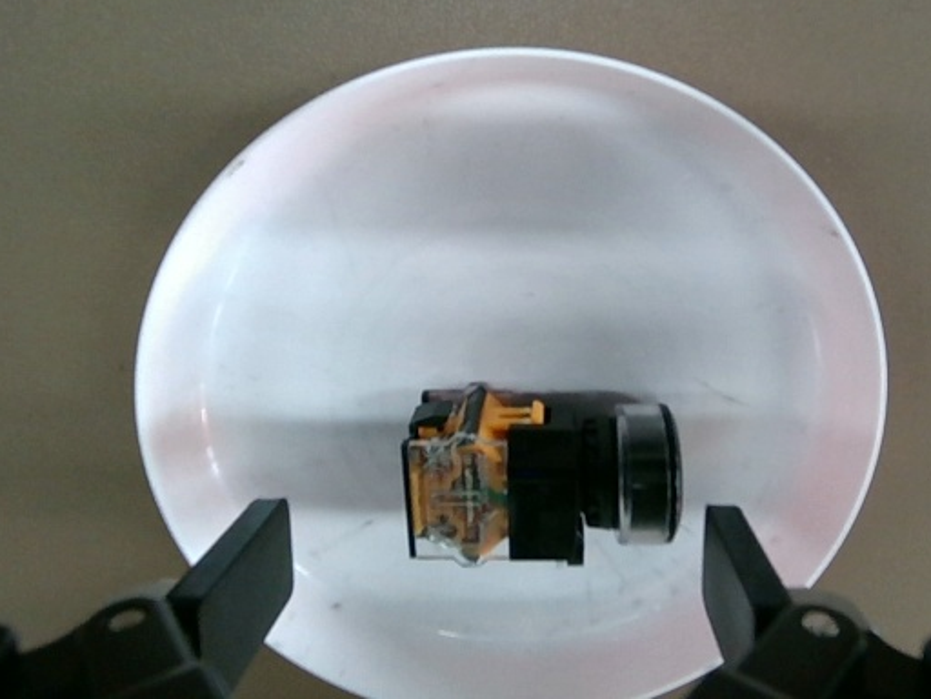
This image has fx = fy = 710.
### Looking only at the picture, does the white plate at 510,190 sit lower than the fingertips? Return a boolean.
False

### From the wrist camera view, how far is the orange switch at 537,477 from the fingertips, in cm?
About 1.3 cm

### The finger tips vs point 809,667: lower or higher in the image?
Higher

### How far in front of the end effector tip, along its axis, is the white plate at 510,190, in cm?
About 1.9 cm

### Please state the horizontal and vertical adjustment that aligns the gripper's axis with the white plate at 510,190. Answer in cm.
Right 0.1 cm and up 7.7 cm

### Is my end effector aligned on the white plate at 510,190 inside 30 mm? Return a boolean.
False

